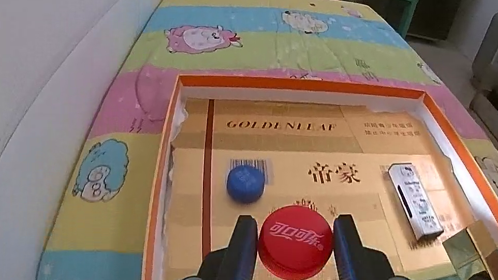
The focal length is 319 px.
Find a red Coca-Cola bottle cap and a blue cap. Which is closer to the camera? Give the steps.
Red Coca-Cola bottle cap: at (295, 243), depth ~ 11.9 cm
Blue cap: at (244, 183), depth ~ 24.5 cm
Comparison: 11.9 < 24.5
Answer: red Coca-Cola bottle cap
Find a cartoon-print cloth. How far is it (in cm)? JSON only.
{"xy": [249, 40], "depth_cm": 47.8}
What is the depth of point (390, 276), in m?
0.09
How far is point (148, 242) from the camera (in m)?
0.18
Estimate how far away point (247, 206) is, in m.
0.25
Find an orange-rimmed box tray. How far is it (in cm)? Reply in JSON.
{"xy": [301, 82], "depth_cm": 35.0}
